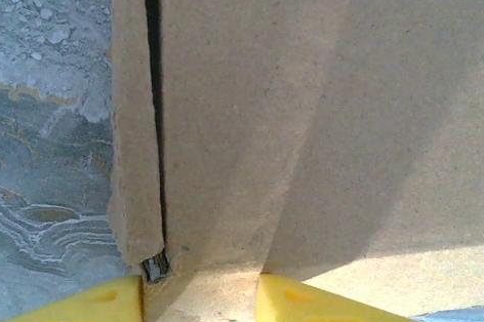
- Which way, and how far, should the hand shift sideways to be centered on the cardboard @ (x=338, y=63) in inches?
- right by 1.3 in
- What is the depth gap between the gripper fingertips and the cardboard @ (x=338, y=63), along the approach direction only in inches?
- roughly 1.0 in
